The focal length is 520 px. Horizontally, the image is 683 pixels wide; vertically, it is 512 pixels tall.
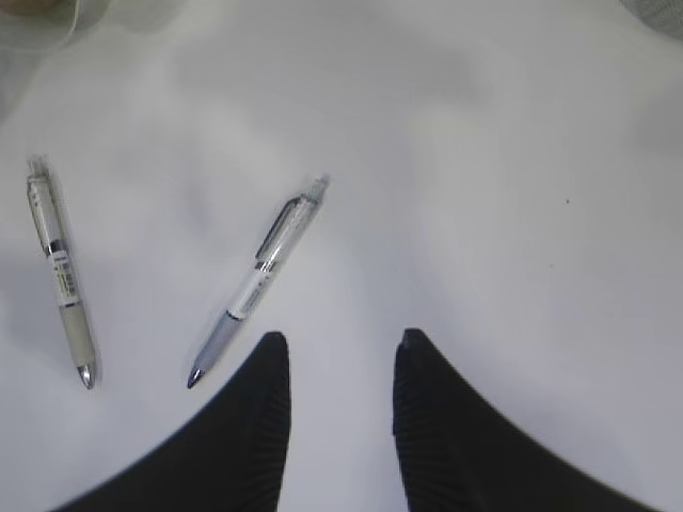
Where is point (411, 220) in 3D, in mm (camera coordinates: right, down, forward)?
(38, -9, 295)

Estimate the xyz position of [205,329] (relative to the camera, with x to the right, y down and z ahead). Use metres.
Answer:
(-0.084, 0.057, 0.321)

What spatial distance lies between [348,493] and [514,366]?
0.407 ft

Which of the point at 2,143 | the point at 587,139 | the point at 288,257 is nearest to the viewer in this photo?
the point at 587,139

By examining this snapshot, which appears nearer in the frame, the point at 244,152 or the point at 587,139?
the point at 587,139

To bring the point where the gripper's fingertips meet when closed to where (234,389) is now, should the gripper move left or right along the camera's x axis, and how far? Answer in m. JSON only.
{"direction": "left", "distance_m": 0.018}

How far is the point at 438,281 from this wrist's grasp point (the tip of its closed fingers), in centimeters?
18.2

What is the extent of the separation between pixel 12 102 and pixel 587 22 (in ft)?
1.12

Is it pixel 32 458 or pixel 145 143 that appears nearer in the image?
pixel 145 143

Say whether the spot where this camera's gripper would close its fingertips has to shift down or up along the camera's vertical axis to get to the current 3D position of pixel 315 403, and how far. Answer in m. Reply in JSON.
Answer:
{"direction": "down", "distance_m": 0.074}

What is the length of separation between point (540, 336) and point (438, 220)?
84 millimetres

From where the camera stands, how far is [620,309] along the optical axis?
0.916ft

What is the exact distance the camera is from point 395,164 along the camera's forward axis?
11.61 inches

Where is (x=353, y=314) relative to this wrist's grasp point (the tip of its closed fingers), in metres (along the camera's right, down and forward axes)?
(0.007, 0.020, 0.183)

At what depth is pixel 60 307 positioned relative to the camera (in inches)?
12.83

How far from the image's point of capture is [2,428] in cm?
35.2

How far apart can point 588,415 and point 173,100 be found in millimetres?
296

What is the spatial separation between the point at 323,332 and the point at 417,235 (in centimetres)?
7.9

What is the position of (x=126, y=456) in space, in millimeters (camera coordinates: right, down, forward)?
(-138, 140, 337)

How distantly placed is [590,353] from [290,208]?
0.596 feet

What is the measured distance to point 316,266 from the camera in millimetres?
306

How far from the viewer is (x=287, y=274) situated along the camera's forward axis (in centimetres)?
31.0

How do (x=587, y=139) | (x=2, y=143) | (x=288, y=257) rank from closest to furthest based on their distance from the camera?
(x=587, y=139), (x=288, y=257), (x=2, y=143)

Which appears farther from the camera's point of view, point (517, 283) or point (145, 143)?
point (145, 143)

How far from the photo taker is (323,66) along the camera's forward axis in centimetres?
29.9

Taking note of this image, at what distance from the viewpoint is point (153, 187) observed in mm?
320

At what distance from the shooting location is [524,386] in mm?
291
